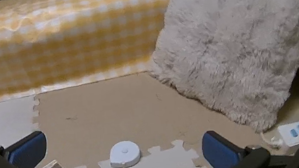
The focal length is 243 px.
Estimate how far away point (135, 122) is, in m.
0.51
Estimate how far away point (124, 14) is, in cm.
57.4
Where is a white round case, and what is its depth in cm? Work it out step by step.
Position in the image: (125, 154)
Edge pixels: (109, 154), (140, 154)
Apparent span = 140 - 109 = 31 px
Real span ≈ 5.5 cm
Distance = focal length * real span / apparent span = 243 * 5.5 / 31 = 43.1 cm
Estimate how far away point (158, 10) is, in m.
0.60
